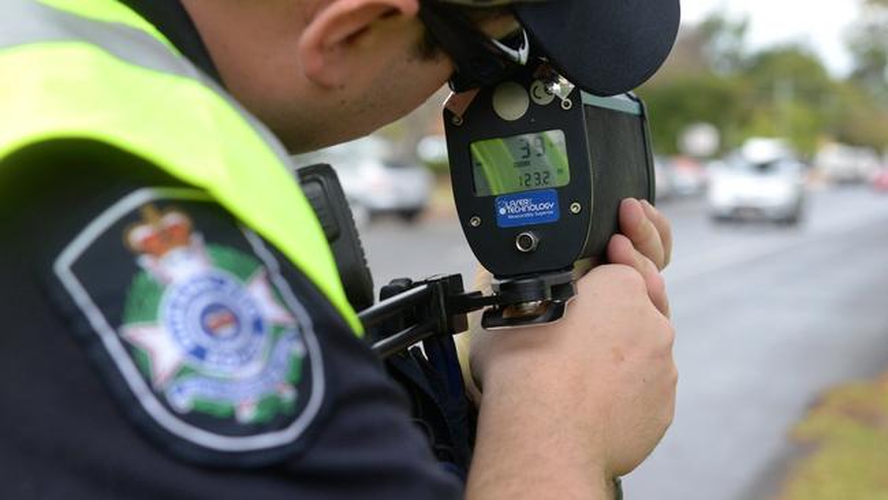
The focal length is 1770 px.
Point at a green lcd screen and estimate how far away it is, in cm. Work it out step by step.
Position in the image: (519, 163)
Edge pixels: (473, 170), (566, 156)
Size in pixels = sqrt((566 - 473)**2 + (170 - 156)**2) = 94 px
Physical size ~ 4.5 cm
Depth = focal length * physical size / size in pixels = 1770 * 4.5 / 94 = 84.7 cm
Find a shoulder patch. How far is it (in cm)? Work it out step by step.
Position in the image: (196, 323)
Edge pixels: (103, 213), (294, 443)
Size in pixels = sqrt((294 - 103)**2 + (443 - 213)**2) = 299 px
Physical size ~ 10.4 cm
Depth = focal length * physical size / size in pixels = 1770 * 10.4 / 299 = 61.6 cm
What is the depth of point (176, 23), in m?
0.700
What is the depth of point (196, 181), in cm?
62.4
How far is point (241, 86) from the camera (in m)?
0.727
